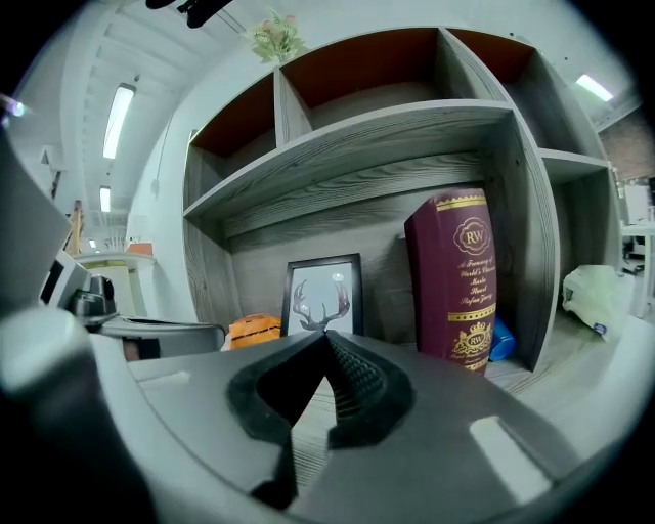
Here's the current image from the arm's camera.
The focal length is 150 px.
Question: How long would a straight line from the spot at (x=290, y=232) to the spot at (x=232, y=225) be? (in centimeters)
Answer: The distance is about 18.2 cm.

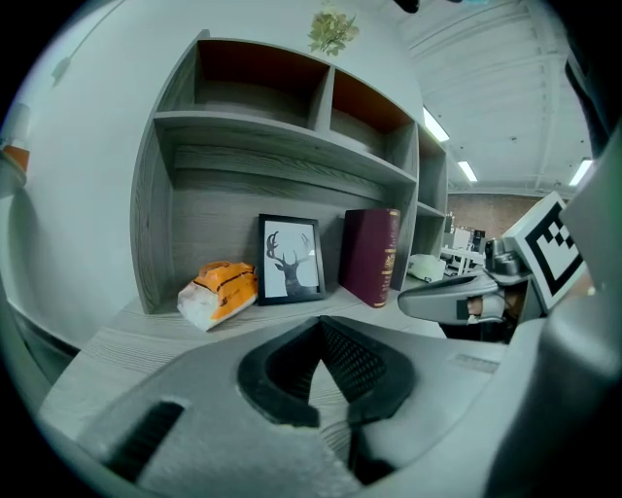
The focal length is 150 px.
Question: How long would a straight line from the spot at (x=413, y=205) to the spot at (x=360, y=234) be? (in centimeters)
Answer: The distance is about 19.6 cm.

